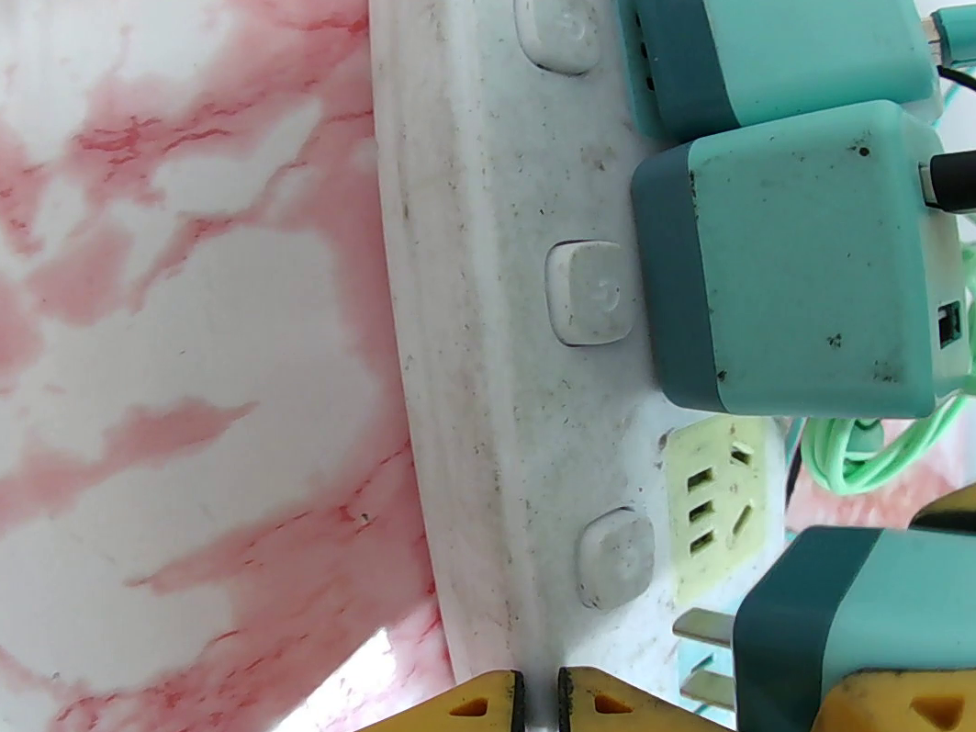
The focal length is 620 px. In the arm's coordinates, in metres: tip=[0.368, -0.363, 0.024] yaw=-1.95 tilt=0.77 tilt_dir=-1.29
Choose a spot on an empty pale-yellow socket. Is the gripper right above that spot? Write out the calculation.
Empty pale-yellow socket: pixel (714, 501)
Where the gripper would land: (458, 644)
Error right in the picture ≈ 0.042 m
Error up in the picture ≈ 0.024 m
Picture right, in the arm's axes = (cos(yaw), sin(yaw)) = (cos(-1.95), sin(-1.95)) = (-0.370, -0.929)
Picture up, in the arm's axes = (-sin(yaw), cos(yaw)) = (0.929, -0.370)
Move = error right × picture right + error up × picture up = 0.042 × (-0.370, -0.929) + 0.024 × (0.929, -0.370) = (0.007, -0.048) m
Target = tip + move = (0.368, -0.363) + (0.007, -0.048) = (0.375, -0.411) m
Length of the move = √(0.007² + (-0.048)²) = 0.049 m
Lined up (within 0.02 m)? 0.049 ≥ 0.02, so no
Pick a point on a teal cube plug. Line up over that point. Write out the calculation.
Teal cube plug: pixel (921, 603)
Where the gripper would land: (458, 644)
Error right in the picture ≈ 0.008 m
Error up in the picture ≈ 0.026 m
Picture right, in the arm's axes = (cos(yaw), sin(yaw)) = (cos(-1.95), sin(-1.95)) = (-0.370, -0.929)
Picture up, in the arm's axes = (-sin(yaw), cos(yaw)) = (0.929, -0.370)
Move = error right × picture right + error up × picture up = 0.008 × (-0.370, -0.929) + 0.026 × (0.929, -0.370) = (0.021, -0.017) m
Target = tip + move = (0.368, -0.363) + (0.021, -0.017) = (0.389, -0.380) m
Length of the move = √(0.021² + (-0.017)²) = 0.027 m
Lined up before the move (within 0.02 m)? 0.027 ≥ 0.02, so no
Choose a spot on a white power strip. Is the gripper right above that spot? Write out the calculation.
White power strip: pixel (480, 298)
Where the gripper would land: (458, 644)
Error right in the picture ≈ -0.009 m, ignoring height (the point only appears right of the landing spot because of the viewpoint)
Error up in the picture ≈ 0.058 m
Picture right, in the arm's axes = (cos(yaw), sin(yaw)) = (cos(-1.95), sin(-1.95)) = (-0.370, -0.929)
Picture up, in the arm's axes = (-sin(yaw), cos(yaw)) = (0.929, -0.370)
Move = error right × picture right + error up × picture up = -0.009 × (-0.370, -0.929) + 0.058 × (0.929, -0.370) = (0.057, -0.013) m
Target = tip + move = (0.368, -0.363) + (0.057, -0.013) = (0.425, -0.376) m
Length of the move = √(0.057² + (-0.013)²) = 0.058 m
Lined up (within 0.02 m)? 0.058 ≥ 0.02, so no
